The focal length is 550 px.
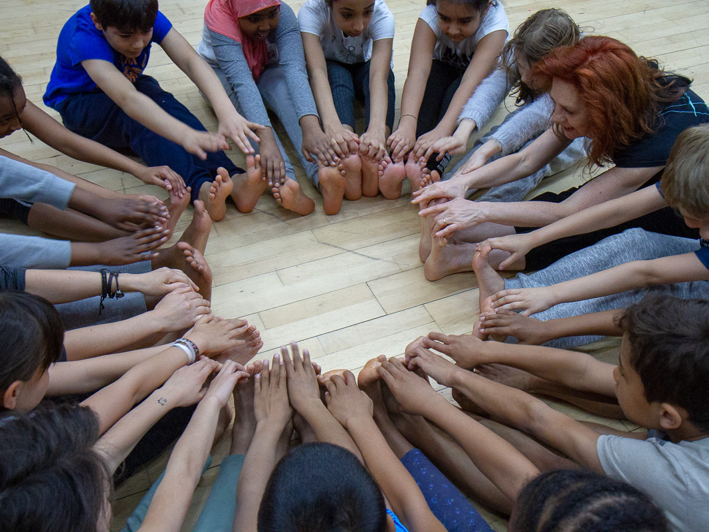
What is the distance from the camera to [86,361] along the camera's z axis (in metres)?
1.16

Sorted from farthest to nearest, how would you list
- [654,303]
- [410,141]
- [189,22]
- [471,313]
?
1. [189,22]
2. [410,141]
3. [471,313]
4. [654,303]

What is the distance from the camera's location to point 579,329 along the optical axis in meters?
1.33

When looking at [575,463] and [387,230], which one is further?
[387,230]

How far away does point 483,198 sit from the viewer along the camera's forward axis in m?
1.78

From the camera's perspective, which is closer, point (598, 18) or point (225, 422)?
point (225, 422)

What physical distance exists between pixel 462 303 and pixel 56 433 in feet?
3.58

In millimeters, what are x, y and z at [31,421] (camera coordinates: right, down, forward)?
(-447, 215, 757)

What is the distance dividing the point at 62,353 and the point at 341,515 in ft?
2.55

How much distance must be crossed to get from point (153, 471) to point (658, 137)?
144 centimetres

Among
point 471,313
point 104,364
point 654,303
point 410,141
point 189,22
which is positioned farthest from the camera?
point 189,22

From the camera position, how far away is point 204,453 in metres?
1.10

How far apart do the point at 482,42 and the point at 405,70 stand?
0.55 meters

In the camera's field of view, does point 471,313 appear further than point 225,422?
Yes

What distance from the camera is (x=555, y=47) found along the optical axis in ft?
5.02

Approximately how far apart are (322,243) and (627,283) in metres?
0.86

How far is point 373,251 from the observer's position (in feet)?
5.62

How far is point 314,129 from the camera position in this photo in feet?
6.00

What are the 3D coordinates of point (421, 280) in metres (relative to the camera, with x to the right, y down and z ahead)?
(0.20, 0.04, 1.63)

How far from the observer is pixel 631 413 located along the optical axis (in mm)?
996

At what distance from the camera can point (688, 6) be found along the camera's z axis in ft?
9.19

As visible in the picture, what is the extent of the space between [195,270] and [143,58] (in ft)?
2.72

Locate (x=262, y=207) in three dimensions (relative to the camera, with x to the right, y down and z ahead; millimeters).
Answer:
(-307, -197, 1841)
